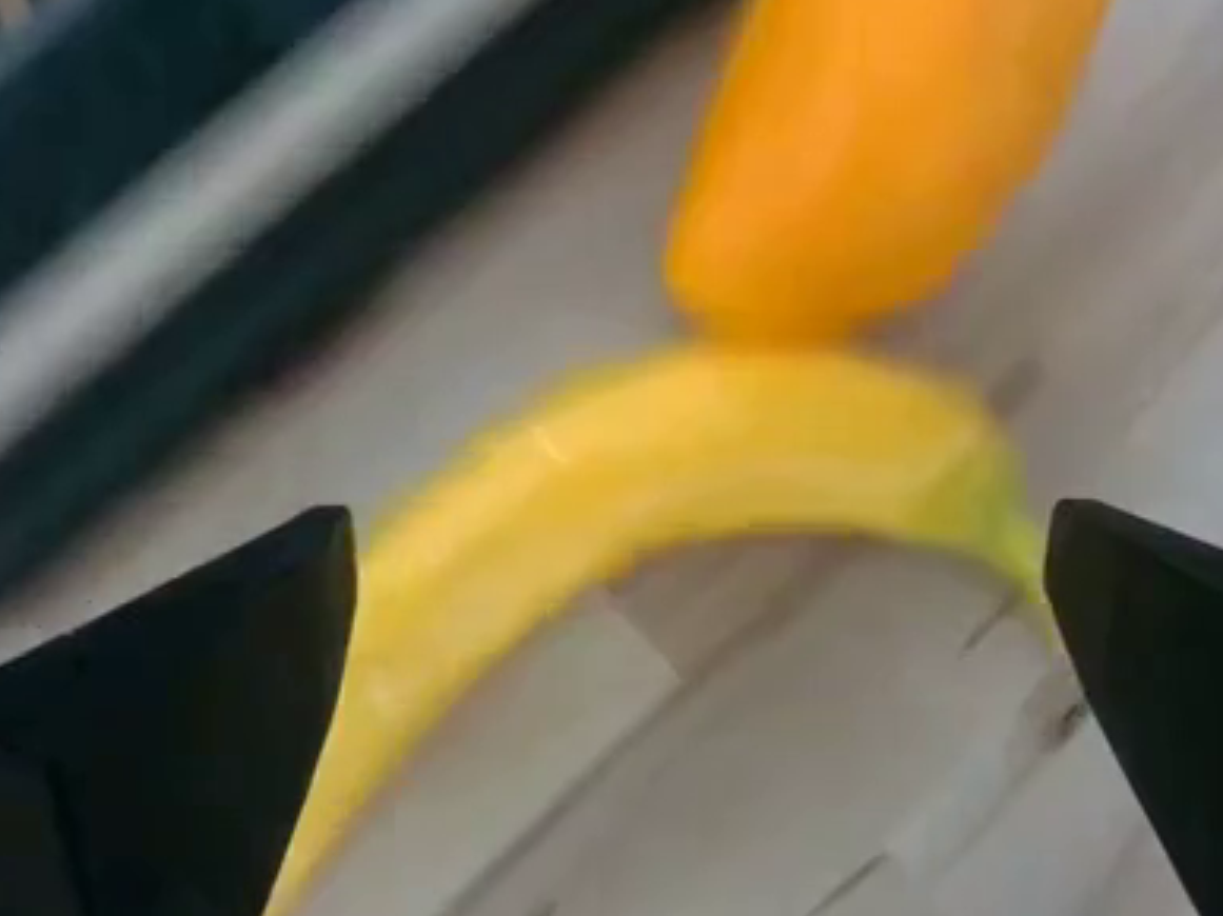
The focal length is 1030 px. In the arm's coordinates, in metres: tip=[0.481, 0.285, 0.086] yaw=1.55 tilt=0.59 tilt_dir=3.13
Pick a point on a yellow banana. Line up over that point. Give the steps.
Yellow banana: pixel (646, 472)
Where the gripper would land: (667, 583)
Error right in the image ≈ -0.004 m
Error up in the image ≈ 0.017 m
Image right, in the arm's axes = (cos(yaw), sin(yaw)) = (cos(1.55), sin(1.55)) = (0.021, 1.000)
Image up, in the arm's axes = (-sin(yaw), cos(yaw)) = (-1.000, 0.021)
Move = error right × image right + error up × image up = -0.004 × (0.021, 1.000) + 0.017 × (-1.000, 0.021) = (-0.017, -0.004) m
Target = tip + move = (0.481, 0.285) + (-0.017, -0.004) = (0.464, 0.281) m
Length of the move = √((-0.017)² + (-0.004)²) = 0.017 m
Lined up already (within 0.02 m)? 0.017 < 0.02, so yes
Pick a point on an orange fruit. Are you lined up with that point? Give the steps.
Orange fruit: pixel (914, 48)
Where the gripper would land: (667, 583)
Error right in the image ≈ 0.039 m
Error up in the image ≈ 0.083 m
Image right, in the arm's axes = (cos(yaw), sin(yaw)) = (cos(1.55), sin(1.55)) = (0.021, 1.000)
Image up, in the arm's axes = (-sin(yaw), cos(yaw)) = (-1.000, 0.021)
Move = error right × image right + error up × image up = 0.039 × (0.021, 1.000) + 0.083 × (-1.000, 0.021) = (-0.082, 0.041) m
Target = tip + move = (0.481, 0.285) + (-0.082, 0.041) = (0.399, 0.326) m
Length of the move = √((-0.082)² + 0.041²) = 0.092 m
Lined up (within 0.02 m)? 0.092 ≥ 0.02, so no
